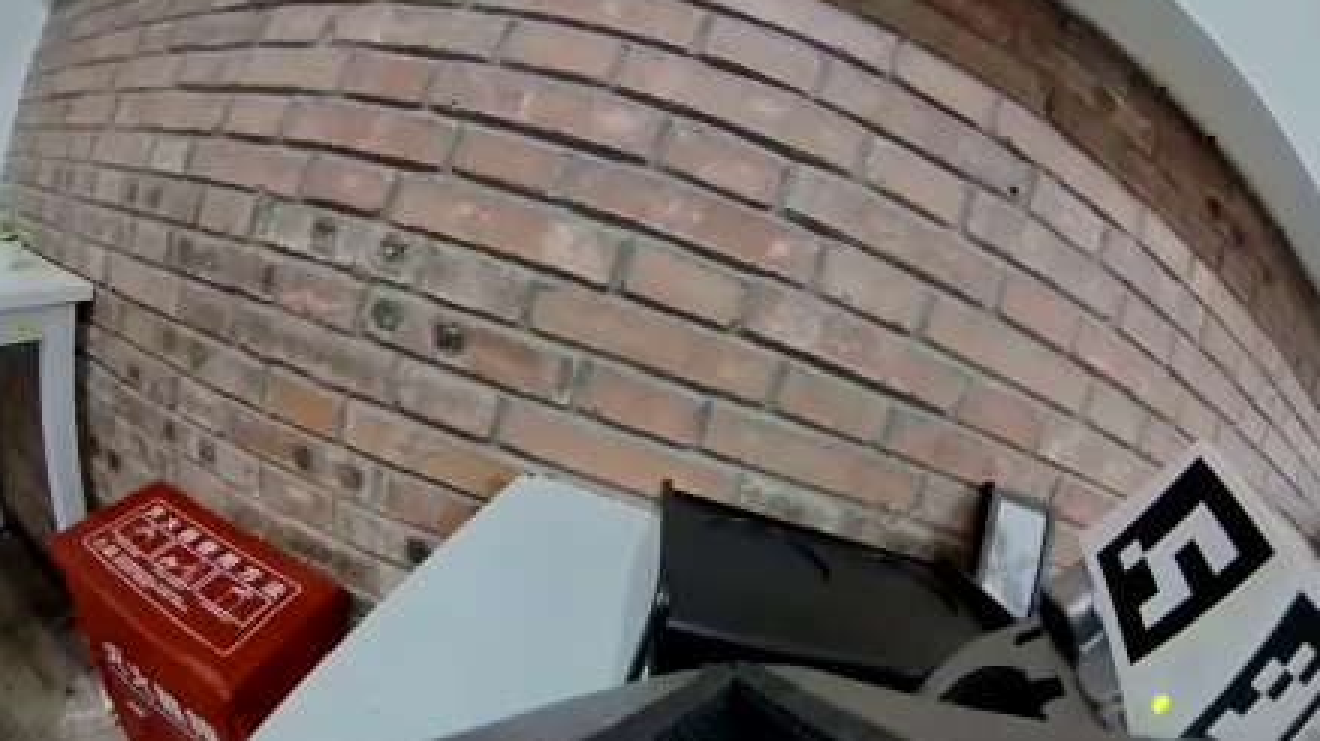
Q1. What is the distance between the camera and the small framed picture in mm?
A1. Roughly 446 mm

